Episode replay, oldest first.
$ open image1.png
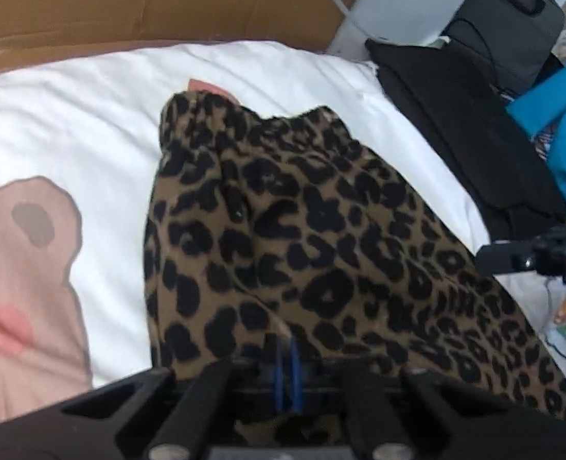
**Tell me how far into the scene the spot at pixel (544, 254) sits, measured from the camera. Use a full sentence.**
In camera coordinates, the spot at pixel (544, 254) has a depth of 16.2 cm.

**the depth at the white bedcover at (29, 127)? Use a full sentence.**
Looking through the camera, the white bedcover at (29, 127) is about 20.6 cm away.

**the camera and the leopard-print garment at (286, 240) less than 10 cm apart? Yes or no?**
no

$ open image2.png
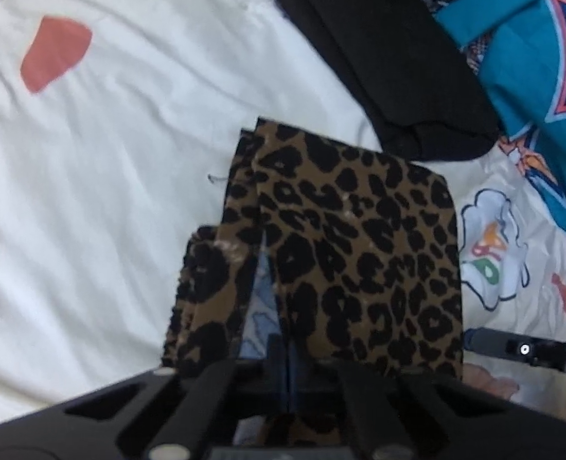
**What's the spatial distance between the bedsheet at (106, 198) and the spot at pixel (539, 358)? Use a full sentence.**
The segment joining the bedsheet at (106, 198) and the spot at pixel (539, 358) has a length of 29.3 cm.

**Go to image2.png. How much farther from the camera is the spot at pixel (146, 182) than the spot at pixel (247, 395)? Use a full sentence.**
The front-to-back separation from the spot at pixel (247, 395) back to the spot at pixel (146, 182) is 10.9 cm.

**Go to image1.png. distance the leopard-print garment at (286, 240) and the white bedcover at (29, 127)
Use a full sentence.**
As the crow flies, the leopard-print garment at (286, 240) to the white bedcover at (29, 127) is 18.9 cm.

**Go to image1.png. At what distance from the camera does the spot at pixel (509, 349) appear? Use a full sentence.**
The estimated depth of the spot at pixel (509, 349) from the camera is 23.3 cm.

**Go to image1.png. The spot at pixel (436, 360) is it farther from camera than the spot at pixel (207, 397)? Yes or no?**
yes

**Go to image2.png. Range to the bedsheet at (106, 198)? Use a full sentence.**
The distance between the lens and the bedsheet at (106, 198) is 18.6 cm.

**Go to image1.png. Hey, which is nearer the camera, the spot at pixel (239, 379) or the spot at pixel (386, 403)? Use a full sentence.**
Checking the spot at pixel (239, 379) against the spot at pixel (386, 403), the one with less depth is the spot at pixel (386, 403).

